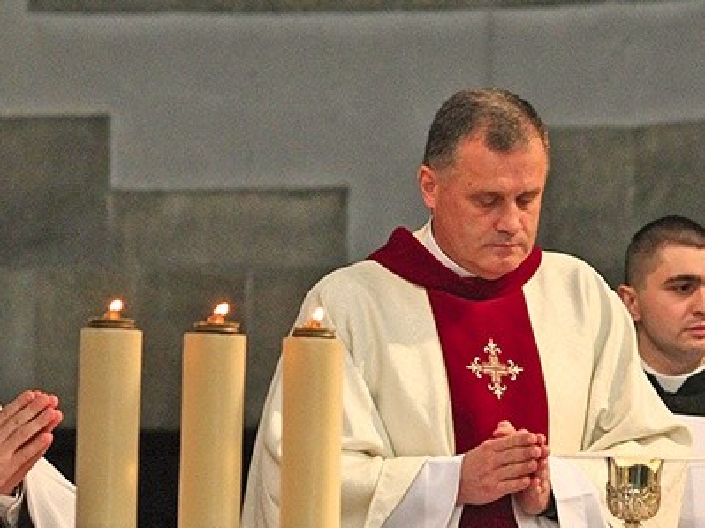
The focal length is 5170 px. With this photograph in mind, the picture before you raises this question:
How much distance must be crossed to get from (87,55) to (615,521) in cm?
608

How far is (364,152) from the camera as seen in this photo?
16.9 m

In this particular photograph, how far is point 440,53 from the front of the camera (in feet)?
55.5

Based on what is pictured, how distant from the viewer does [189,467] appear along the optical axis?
28.6ft

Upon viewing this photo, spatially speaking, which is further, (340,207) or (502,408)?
(340,207)

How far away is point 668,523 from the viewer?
11.6 m

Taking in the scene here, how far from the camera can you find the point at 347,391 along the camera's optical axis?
11.3m

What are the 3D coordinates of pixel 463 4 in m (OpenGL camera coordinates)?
(0.36, 0.85, -16.97)

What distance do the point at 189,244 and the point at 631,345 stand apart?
516cm

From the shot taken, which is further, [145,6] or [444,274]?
[145,6]

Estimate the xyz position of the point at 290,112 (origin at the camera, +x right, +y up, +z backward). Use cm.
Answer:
(-20, 50, -1699)

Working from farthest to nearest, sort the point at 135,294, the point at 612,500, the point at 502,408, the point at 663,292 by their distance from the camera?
the point at 135,294, the point at 663,292, the point at 502,408, the point at 612,500

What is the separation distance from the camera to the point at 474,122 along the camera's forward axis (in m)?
11.5

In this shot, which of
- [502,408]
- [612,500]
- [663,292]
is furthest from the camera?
[663,292]

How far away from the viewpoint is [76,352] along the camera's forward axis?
54.4ft

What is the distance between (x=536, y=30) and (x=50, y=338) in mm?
1870

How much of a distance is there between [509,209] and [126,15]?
583 centimetres

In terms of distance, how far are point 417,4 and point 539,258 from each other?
4986 mm

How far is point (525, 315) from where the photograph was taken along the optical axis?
12013 millimetres

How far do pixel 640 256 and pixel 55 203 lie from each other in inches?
119

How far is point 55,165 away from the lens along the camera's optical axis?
16929 mm

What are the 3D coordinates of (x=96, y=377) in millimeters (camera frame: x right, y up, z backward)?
(-432, -190, -8705)
